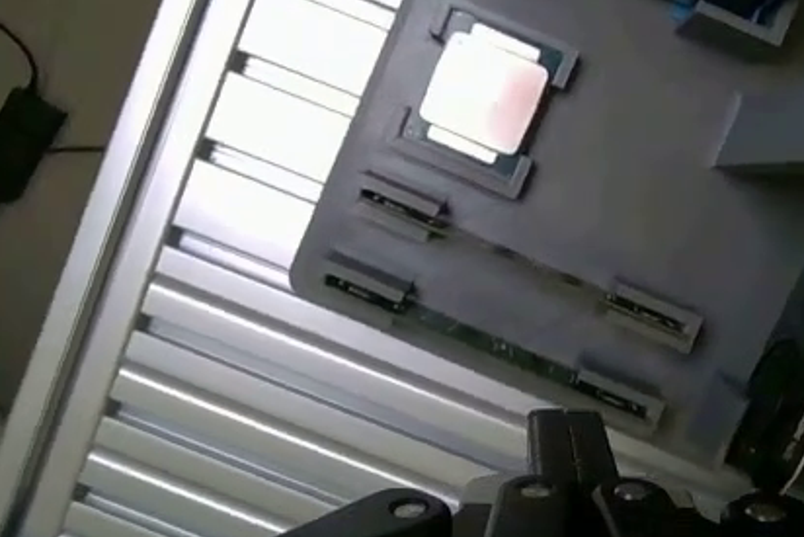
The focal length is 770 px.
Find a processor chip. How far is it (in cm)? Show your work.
Location: (486, 90)
Opposite edges: (433, 72), (534, 115)
Span in the image = √((534 − 433)² + (115 − 72)²) = 110 px
Real span ≈ 4.3 cm
Distance = focal length × real span / span in the image = 770 × 4.3 / 110 = 30.1 cm
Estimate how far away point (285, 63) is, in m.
0.324
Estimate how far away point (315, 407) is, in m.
0.330
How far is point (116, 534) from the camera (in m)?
0.334
